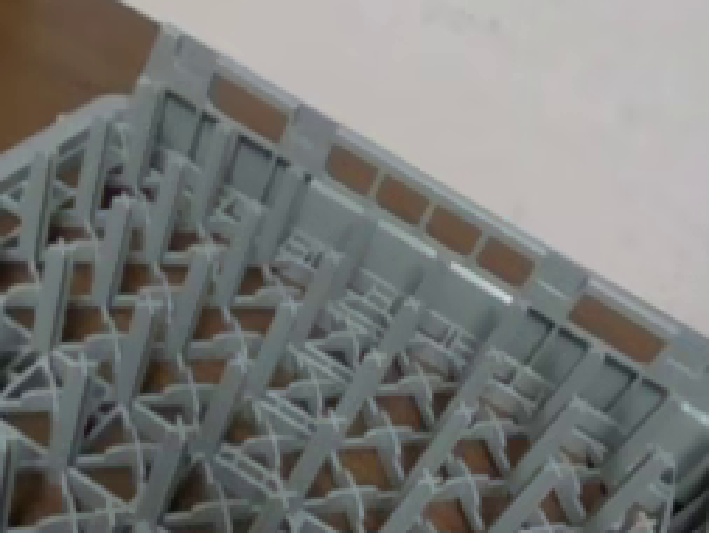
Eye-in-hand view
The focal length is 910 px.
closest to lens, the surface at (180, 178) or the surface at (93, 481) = surface at (93, 481)
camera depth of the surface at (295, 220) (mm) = 639
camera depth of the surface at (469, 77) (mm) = 733
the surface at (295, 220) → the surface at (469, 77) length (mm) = 200
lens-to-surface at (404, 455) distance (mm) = 540
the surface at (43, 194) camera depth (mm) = 570
